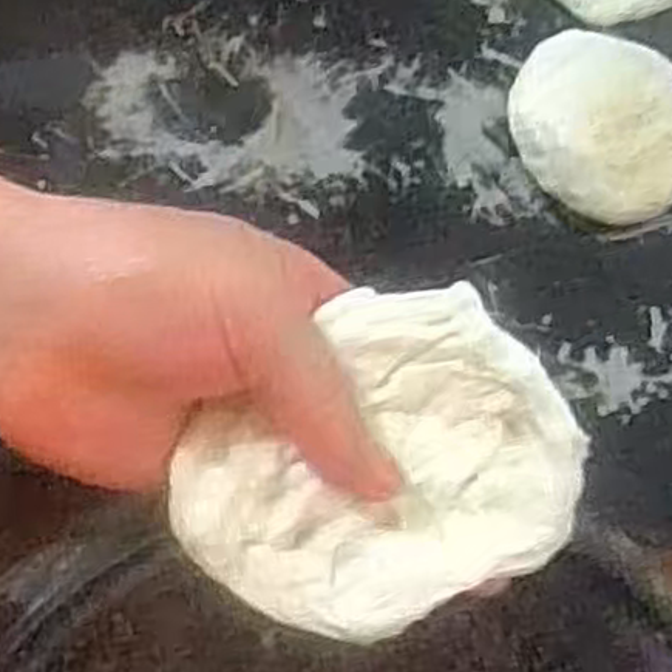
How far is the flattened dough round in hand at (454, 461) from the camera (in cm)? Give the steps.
Opposite edges: (250, 607), (529, 347)
Actual size ≈ 10.0 cm
Size in the image = sqrt((529 - 250)^2 + (607 - 347)^2) = 381 px
Focal length ≈ 1150 px
Distance = focal length * actual size / size in the image = 1150 * 10.0 / 381 = 30.2 cm
